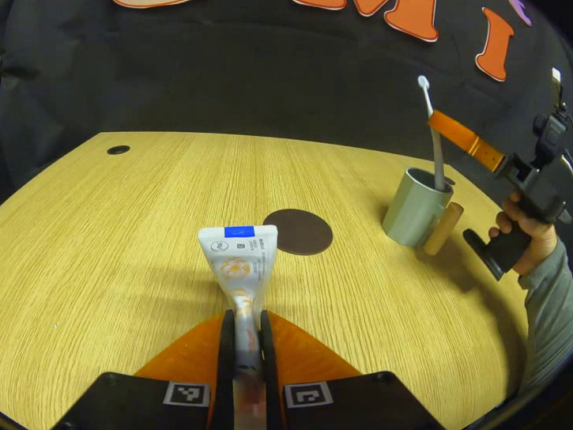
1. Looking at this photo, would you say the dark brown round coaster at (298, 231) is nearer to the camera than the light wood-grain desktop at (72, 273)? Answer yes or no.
no
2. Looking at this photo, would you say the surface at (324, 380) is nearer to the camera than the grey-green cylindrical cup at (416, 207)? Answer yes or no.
yes
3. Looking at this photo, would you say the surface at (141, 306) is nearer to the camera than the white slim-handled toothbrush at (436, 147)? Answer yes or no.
yes
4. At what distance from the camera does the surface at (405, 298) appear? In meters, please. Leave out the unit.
0.245
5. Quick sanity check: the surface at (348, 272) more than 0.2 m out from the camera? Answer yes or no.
yes
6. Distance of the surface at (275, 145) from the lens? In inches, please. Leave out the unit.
21.7
